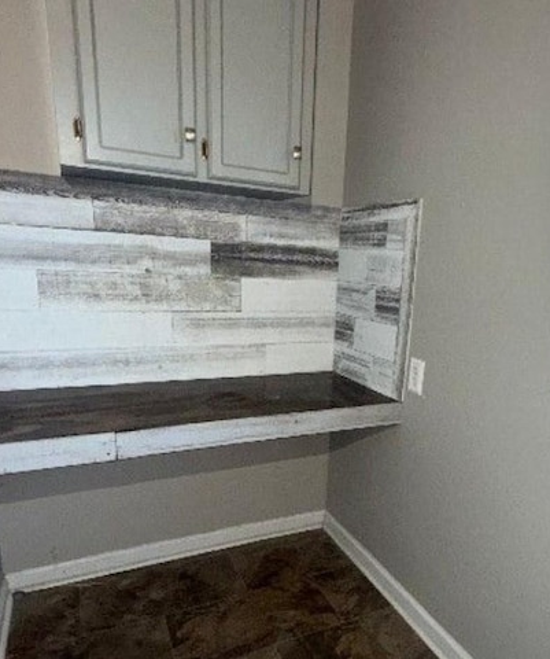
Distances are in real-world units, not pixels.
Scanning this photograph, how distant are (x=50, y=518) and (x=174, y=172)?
145 cm

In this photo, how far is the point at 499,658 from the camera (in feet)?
4.17

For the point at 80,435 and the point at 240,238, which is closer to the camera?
the point at 80,435

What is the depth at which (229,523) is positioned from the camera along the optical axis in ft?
7.16

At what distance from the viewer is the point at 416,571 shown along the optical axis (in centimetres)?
165

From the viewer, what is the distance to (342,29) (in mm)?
2034

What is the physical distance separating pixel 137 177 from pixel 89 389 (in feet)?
2.60

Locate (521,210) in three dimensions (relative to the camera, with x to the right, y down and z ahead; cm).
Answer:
(69, -32, 124)

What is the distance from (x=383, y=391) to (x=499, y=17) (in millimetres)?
1256

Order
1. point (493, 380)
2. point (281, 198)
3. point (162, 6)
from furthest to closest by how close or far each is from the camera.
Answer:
point (281, 198)
point (162, 6)
point (493, 380)

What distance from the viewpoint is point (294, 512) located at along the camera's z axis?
2.29 metres

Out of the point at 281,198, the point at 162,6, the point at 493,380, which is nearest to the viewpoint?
the point at 493,380

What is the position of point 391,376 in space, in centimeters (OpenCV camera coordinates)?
(47, 20, 177)

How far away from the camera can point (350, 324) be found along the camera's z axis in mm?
2048

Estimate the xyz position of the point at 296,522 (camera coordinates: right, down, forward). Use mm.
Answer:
(120, 1015, 2293)

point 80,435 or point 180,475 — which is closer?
point 80,435

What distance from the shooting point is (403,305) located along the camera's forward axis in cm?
169

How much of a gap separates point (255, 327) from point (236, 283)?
0.68 ft

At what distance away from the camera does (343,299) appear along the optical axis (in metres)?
2.10

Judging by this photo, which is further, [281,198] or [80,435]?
[281,198]

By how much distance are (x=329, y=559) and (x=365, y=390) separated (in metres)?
0.88

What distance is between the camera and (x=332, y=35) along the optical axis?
6.64ft

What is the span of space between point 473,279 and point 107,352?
1.37 m
